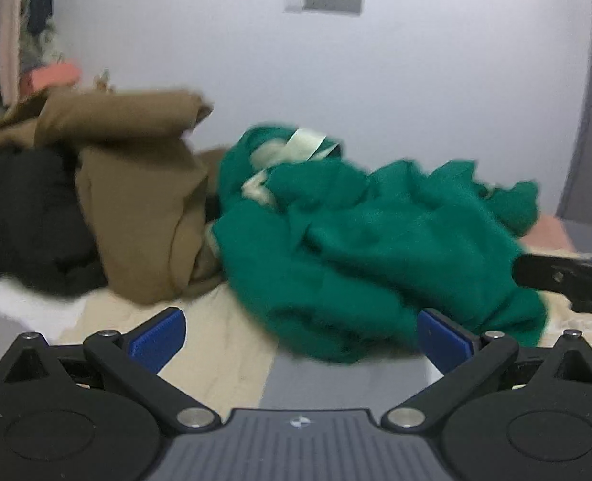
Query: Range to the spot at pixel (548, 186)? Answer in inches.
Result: Roughly 64.4 in.
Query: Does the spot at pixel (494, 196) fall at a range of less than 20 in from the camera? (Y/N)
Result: N.
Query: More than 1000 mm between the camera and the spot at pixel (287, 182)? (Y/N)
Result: N.
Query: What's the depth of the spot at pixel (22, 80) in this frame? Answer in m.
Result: Roughly 1.290 m.
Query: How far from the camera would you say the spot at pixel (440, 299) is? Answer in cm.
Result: Roughly 34.8 cm.
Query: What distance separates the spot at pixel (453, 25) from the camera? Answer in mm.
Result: Roughly 1367 mm.
